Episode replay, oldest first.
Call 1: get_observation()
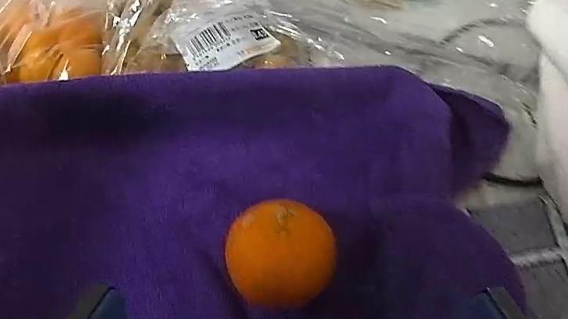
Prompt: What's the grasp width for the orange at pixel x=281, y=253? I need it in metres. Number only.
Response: 0.041

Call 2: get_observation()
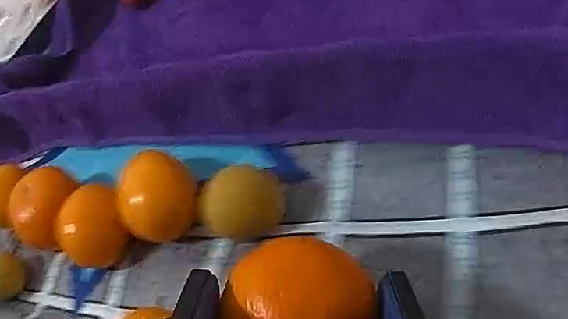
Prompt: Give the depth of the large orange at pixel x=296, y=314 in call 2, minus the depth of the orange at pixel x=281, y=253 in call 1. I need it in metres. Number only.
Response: -0.064

